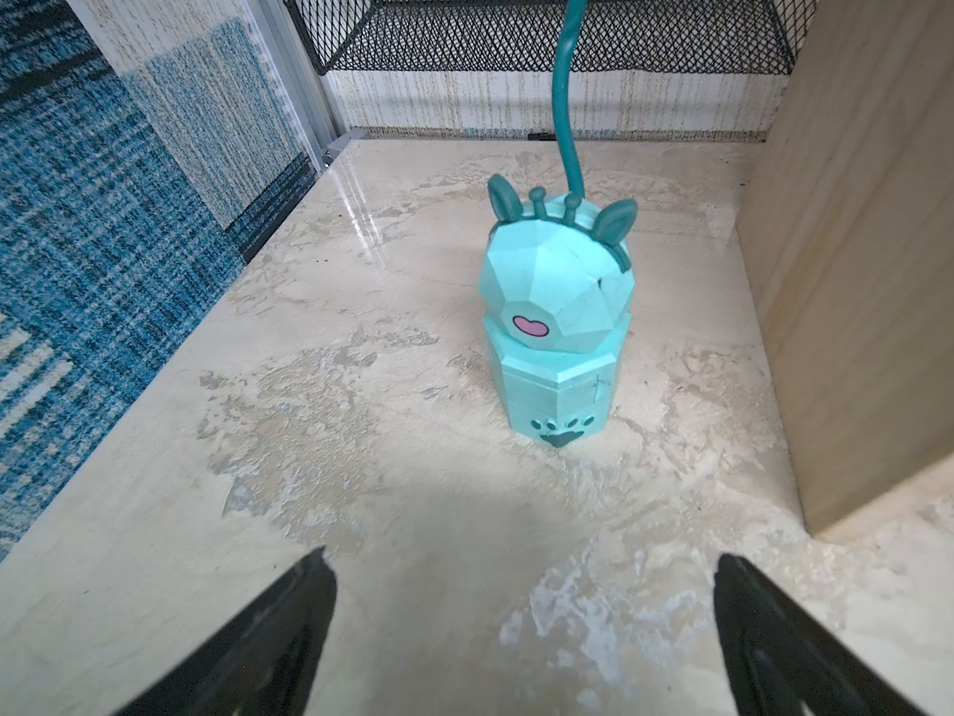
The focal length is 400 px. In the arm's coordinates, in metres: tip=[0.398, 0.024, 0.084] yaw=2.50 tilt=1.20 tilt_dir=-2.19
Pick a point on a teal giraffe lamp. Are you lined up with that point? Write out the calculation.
Teal giraffe lamp: pixel (554, 310)
Spot straight below the gripper: (537, 626)
Gap right in the image ≈ 0.010 m
Gap up in the image ≈ 0.071 m
Image right, in the arm's axes = (cos(yaw), sin(yaw)) = (cos(2.50), sin(2.50)) = (-0.801, 0.598)
Image up, in the arm's axes = (-sin(yaw), cos(yaw)) = (-0.598, -0.801)
Move = gap right × image right + gap up × image up = 0.010 × (-0.801, 0.598) + 0.071 × (-0.598, -0.801) = (-0.050, -0.051) m
New position = tip + move = (0.398, 0.024) + (-0.050, -0.051) = (0.348, -0.027) m
Distance to move = √((-0.050)² + (-0.051)²) = 0.071 m
Lined up (within 0.02 m)? 0.071 ≥ 0.02, so no
